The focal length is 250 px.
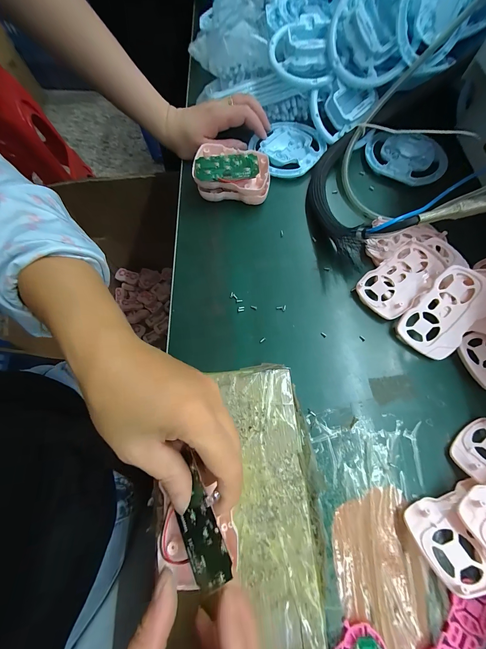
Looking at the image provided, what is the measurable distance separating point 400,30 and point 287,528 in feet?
1.687

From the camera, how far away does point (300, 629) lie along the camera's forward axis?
0.561 ft

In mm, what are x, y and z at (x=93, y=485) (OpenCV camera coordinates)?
(-173, 186, 290)

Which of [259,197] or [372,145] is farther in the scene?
[372,145]

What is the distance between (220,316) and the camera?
0.266 meters

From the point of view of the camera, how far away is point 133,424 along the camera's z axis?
0.139 m

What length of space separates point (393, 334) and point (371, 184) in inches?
8.34

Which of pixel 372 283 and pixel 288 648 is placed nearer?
pixel 288 648

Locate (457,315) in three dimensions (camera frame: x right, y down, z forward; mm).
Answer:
(209, -8, 243)

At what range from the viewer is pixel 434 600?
0.629 ft

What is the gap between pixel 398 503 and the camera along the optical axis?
0.213m

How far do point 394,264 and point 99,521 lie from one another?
1.430 feet

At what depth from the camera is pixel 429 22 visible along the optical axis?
286mm

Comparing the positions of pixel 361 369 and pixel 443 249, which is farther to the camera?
pixel 443 249

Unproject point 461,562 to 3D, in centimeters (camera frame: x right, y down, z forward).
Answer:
(15.8, 17.2, 18.1)

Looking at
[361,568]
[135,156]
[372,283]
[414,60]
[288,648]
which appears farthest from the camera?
[135,156]

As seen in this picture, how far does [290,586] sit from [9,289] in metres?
0.287

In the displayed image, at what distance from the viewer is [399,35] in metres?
0.284

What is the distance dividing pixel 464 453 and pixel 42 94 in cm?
193.3

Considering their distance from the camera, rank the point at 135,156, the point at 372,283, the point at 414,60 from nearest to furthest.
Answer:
the point at 372,283
the point at 414,60
the point at 135,156

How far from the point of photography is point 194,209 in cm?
32.1

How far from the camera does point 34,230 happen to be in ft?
0.569

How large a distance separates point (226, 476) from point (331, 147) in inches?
16.07
